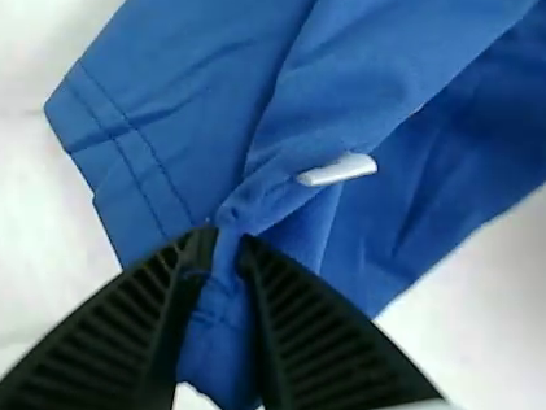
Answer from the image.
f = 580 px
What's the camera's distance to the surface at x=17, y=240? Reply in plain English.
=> In this image, the depth of the surface at x=17, y=240 is roughly 24.7 centimetres.
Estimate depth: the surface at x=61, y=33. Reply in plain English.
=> Seen from the camera, the surface at x=61, y=33 lies at a depth of 21.6 centimetres.
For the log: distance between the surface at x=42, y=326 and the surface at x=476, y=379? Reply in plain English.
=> The vector from the surface at x=42, y=326 to the surface at x=476, y=379 has a length of 19.5 centimetres.
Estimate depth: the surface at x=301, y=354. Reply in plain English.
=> The camera sees the surface at x=301, y=354 at a depth of 9.5 centimetres.
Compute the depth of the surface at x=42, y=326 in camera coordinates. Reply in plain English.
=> From the lens, the surface at x=42, y=326 is about 26.3 centimetres away.
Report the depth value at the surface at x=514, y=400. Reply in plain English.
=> The estimated depth of the surface at x=514, y=400 from the camera is 27.4 centimetres.
